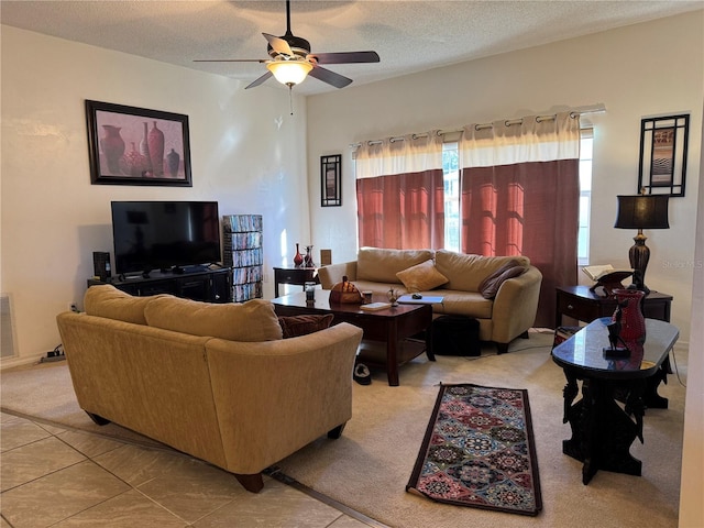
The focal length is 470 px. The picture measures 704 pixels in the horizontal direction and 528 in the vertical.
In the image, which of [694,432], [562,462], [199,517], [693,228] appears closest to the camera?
[694,432]

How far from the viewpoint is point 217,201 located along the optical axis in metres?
5.46

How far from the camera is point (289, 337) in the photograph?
2449 mm

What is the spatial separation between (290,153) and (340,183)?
0.81m

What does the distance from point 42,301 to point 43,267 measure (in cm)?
32

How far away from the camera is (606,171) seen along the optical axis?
4488mm

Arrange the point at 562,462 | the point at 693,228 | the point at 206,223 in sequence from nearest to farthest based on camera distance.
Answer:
1. the point at 562,462
2. the point at 693,228
3. the point at 206,223

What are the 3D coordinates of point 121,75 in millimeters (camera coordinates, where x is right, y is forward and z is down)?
(-2315, 4691, -1895)

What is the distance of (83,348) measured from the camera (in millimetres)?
2695

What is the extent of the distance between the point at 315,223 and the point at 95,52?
332 centimetres

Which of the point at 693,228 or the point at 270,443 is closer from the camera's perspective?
the point at 270,443

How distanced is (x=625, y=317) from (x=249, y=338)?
2034 millimetres

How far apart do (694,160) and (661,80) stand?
30.5 inches

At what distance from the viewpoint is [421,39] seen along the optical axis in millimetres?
4441

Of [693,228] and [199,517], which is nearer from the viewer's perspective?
[199,517]

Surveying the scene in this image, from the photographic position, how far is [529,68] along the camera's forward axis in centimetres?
483

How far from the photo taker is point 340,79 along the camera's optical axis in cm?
368

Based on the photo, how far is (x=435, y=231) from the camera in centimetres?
553

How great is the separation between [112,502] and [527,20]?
4581 millimetres

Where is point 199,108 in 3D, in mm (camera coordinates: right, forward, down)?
(-1753, 5375, -1791)

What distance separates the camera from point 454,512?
2.00m

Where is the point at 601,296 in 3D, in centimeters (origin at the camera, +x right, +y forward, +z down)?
(204, 383, 27)

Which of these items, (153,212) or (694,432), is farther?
(153,212)
